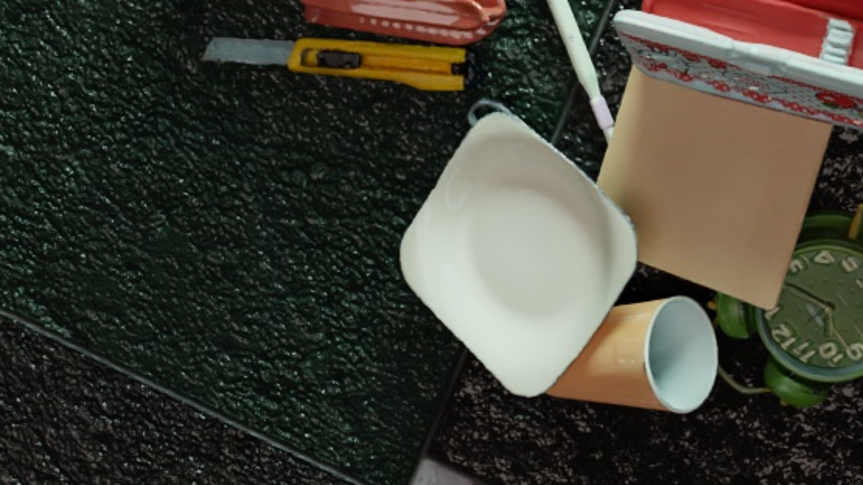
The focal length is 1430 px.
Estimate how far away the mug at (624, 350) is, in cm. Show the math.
Edge pixels: (547, 390), (712, 390)
Real size ~ 11.7 cm
Size in the image = 712 - 547 = 165 px
Distance = focal length * real size / size in the image = 1430 * 11.7 / 165 = 101.4 cm
